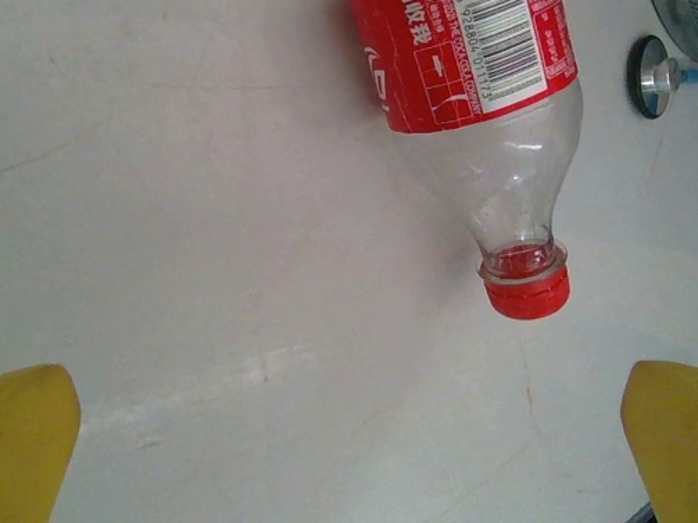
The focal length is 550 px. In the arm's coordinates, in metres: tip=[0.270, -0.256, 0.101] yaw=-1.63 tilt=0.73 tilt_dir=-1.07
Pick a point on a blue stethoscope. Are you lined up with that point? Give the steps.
Blue stethoscope: pixel (658, 75)
Where the gripper would land if it went straight down: (179, 292)
Offset right in the image ≈ 0.265 m
Offset up in the image ≈ 0.077 m
Image right, in the arm's axes = (cos(yaw), sin(yaw)) = (cos(-1.63), sin(-1.63)) = (-0.059, -0.998)
Image up, in the arm's axes = (-sin(yaw), cos(yaw)) = (0.998, -0.059)
Move = offset right · image right + offset up · image up = 0.265 · (-0.059, -0.998) + 0.077 · (0.998, -0.059) = (0.061, -0.269) m
Goal = tip + move = (0.270, -0.256) + (0.061, -0.269) = (0.331, -0.525) m
Length of the move = √(0.061² + (-0.269)²) = 0.276 m
Lined up (within 0.02 m)? 0.276 ≥ 0.02, so no
